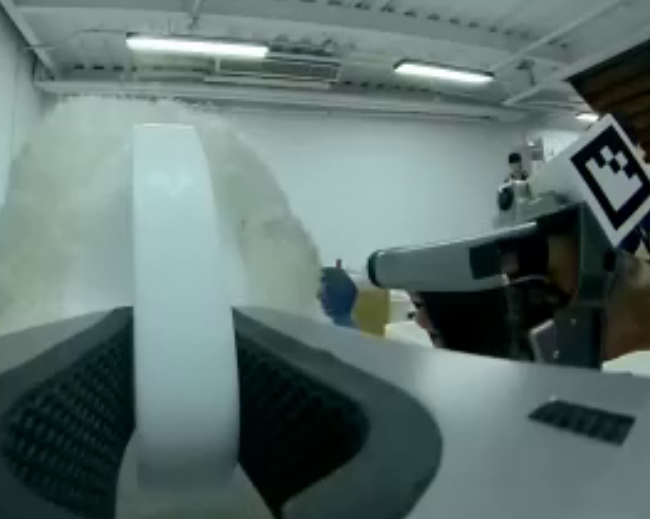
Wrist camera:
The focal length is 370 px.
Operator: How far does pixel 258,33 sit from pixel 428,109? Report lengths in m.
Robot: 2.37 metres.
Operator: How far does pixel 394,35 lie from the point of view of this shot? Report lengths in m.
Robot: 2.78 metres.
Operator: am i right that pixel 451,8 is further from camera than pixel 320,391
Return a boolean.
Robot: True
